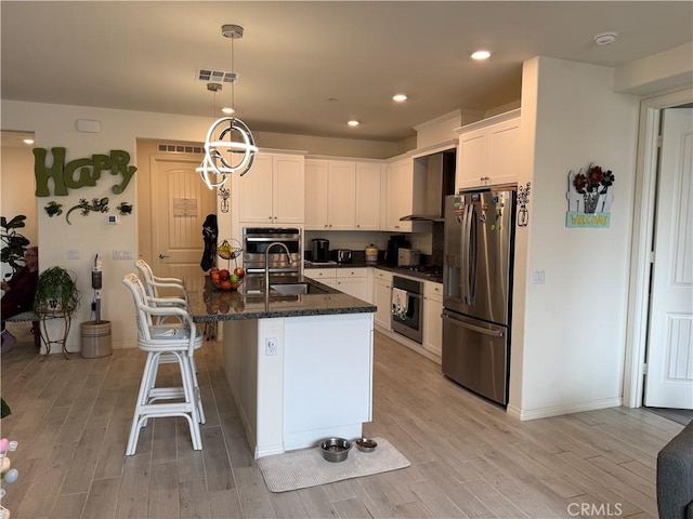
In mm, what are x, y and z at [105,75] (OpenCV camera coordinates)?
(-2019, -1547, 3857)

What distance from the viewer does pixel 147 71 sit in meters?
3.76

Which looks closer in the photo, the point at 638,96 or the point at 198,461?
the point at 198,461

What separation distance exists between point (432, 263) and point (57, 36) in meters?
4.44

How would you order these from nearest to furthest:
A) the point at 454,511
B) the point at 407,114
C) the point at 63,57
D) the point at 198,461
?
the point at 454,511 → the point at 198,461 → the point at 63,57 → the point at 407,114

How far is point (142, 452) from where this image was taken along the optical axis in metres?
2.87

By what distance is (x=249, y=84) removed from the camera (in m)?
4.10

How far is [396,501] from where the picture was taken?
2.40 metres

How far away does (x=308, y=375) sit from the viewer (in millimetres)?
2900

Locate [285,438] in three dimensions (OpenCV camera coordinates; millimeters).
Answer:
(-383, 1121, 2881)

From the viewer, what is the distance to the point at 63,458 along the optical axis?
9.12 feet

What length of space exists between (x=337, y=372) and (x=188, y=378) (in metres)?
0.95

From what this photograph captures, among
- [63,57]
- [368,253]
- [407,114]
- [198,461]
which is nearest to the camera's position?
[198,461]

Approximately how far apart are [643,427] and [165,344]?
3.42 m

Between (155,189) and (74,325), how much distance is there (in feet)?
6.92

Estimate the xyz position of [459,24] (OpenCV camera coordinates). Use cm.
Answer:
(68, -142, 278)

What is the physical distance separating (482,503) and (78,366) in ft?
13.2

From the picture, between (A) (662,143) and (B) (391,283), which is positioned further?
(B) (391,283)

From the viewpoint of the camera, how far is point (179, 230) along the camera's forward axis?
6.46 metres

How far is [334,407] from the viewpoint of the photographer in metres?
2.99

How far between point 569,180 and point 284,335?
7.89 ft

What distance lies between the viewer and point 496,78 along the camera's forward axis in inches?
151

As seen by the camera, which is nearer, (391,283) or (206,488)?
(206,488)
